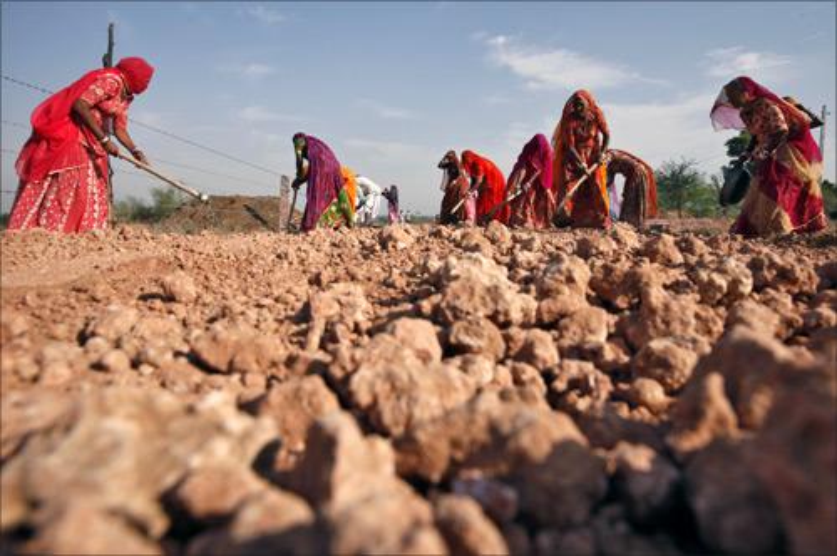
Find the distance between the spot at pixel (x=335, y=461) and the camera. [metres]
Approximately 2.070 m.
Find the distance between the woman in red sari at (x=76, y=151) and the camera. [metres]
Approximately 4.483 m.
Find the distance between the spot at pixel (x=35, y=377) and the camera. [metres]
Approximately 2.458 m.
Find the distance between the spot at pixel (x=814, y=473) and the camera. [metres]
Approximately 1.967 m.
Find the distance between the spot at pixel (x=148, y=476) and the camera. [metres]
Approximately 2.103 m.
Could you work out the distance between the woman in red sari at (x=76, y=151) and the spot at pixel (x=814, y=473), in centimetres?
~447.7 cm
